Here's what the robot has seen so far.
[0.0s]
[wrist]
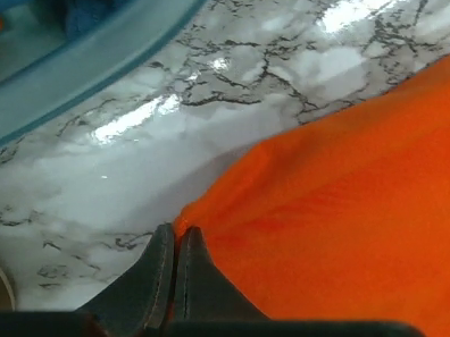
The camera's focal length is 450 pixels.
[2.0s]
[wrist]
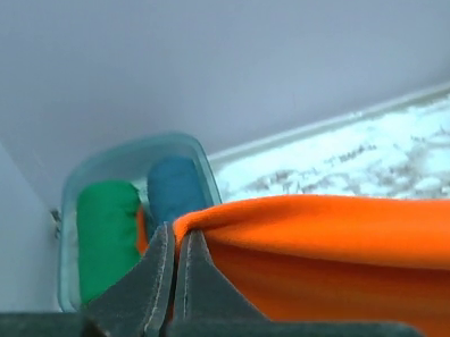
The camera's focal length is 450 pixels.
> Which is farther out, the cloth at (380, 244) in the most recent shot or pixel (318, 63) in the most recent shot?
pixel (318, 63) in the most recent shot
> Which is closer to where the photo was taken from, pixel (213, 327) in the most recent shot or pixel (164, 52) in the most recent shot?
pixel (213, 327) in the most recent shot
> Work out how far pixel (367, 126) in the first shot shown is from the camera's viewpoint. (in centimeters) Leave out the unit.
18.2
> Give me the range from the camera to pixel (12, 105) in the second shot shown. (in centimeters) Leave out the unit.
71.1
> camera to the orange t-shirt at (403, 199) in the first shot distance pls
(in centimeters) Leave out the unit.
18.9
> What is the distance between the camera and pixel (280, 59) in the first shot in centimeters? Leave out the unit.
18.8
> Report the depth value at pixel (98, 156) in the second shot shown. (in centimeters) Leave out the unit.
79.7
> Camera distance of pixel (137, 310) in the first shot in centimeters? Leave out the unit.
7.9
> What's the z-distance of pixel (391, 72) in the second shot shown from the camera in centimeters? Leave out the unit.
84.6
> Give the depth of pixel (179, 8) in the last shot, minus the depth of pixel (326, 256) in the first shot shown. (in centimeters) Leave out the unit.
49.0
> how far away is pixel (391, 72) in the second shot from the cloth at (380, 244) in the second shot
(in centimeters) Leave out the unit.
77.7
